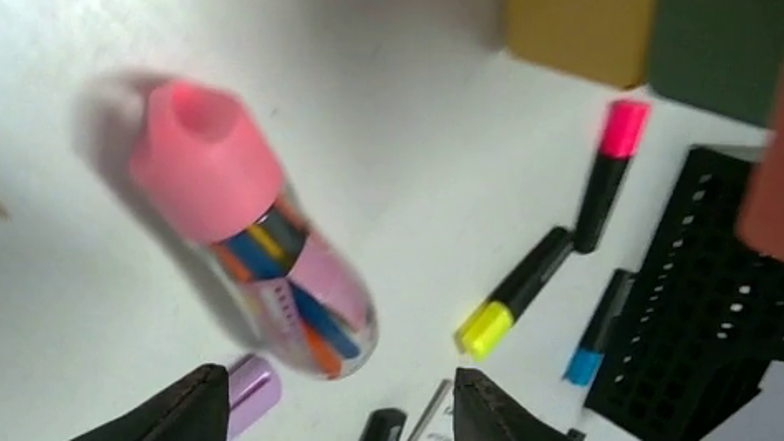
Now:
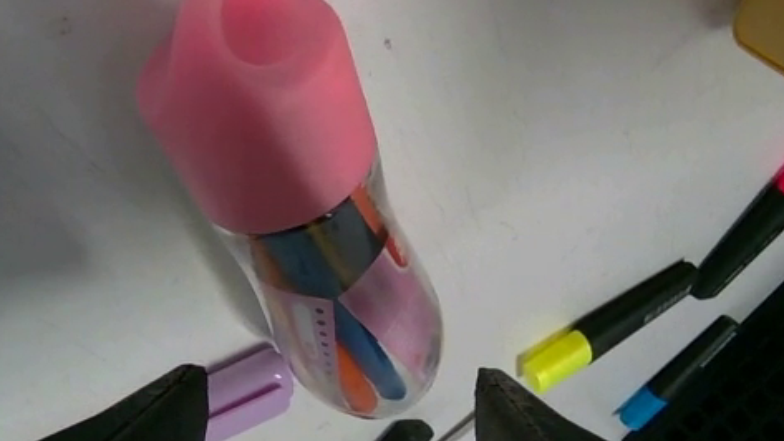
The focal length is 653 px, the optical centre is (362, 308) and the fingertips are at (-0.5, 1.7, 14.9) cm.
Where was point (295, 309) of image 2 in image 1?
[262, 294]
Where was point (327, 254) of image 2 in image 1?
[269, 245]
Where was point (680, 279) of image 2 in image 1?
[558, 240]
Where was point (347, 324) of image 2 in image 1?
[299, 296]
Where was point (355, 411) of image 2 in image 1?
[328, 375]
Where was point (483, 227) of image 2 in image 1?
[384, 229]
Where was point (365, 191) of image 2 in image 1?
[282, 200]
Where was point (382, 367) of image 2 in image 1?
[335, 330]
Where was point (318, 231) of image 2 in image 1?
[260, 230]
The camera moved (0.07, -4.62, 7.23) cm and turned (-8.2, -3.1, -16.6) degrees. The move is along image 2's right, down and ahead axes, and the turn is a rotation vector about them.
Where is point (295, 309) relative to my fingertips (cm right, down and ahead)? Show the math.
Match in image 1: (262, 294)
Lens distortion: small
With the camera's turn undone = (262, 294) rotated by (8.2, 3.1, 16.6) degrees = (318, 178)
Parallax in y = 178 - 309 = -131 px
Pixels from centre = 178 - 308 = -130 px
Depth = (focal length · move down - pixels from centre · move ahead) / parallax = (653 · (-4.62) - (-130) · 7.23) / (-131) = (-3016.86 - (-939.9)) / (-131) = -2076.96 / (-131) = 15.9 cm
Right of the camera = (x - centre x) · depth / focal length = (295 - 362) · 15.9 / 653 = -1.6 cm
Down from the camera = (y - centre y) · depth / focal length = (309 - 308) · 15.9 / 653 = 0.0 cm
From the fingertips = (right, down, depth) - fingertips = (-1.6, 0.0, 15.9) - (-0.5, 1.7, 14.9) = (-1.1, -1.7, 1.0) cm
If I closed now, would that point be between the fingertips? no
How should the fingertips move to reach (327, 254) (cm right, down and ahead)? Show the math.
Match in image 1: (269, 245)
Lens distortion: small
With the camera's turn undone = (269, 245) rotated by (8.2, 3.1, 16.6) degrees = (338, 131)
Parallax in y = 131 - 254 = -123 px
Pixels from centre = 131 - 308 = -177 px
Depth = (focal length · move down - pixels from centre · move ahead) / parallax = (653 · (-4.62) - (-177) · 7.23) / (-123) = (-3016.86 - (-1279.71)) / (-123) = -1737.15 / (-123) = 14.1 cm
Right of the camera = (x - centre x) · depth / focal length = (327 - 362) · 14.1 / 653 = -0.8 cm
Down from the camera = (y - centre y) · depth / focal length = (254 - 308) · 14.1 / 653 = -1.2 cm
From the fingertips = (right, down, depth) - fingertips = (-0.8, -1.2, 14.1) - (-0.5, 1.7, 14.9) = (-0.3, -2.9, -0.8) cm
If I closed now, would that point be between the fingertips? no
